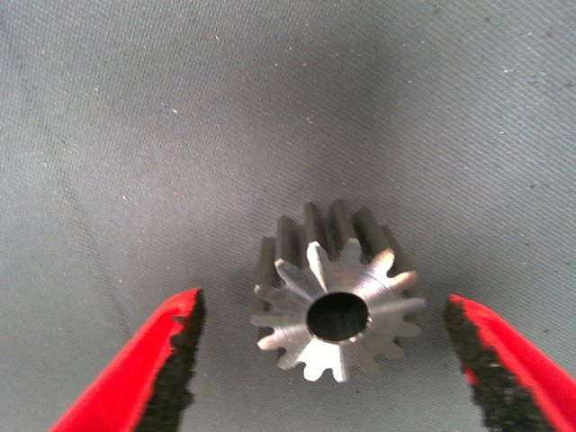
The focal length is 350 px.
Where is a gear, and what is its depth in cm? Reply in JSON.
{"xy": [337, 312], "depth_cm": 8.8}
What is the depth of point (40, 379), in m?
0.125
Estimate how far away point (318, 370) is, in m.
0.090
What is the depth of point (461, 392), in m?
0.135
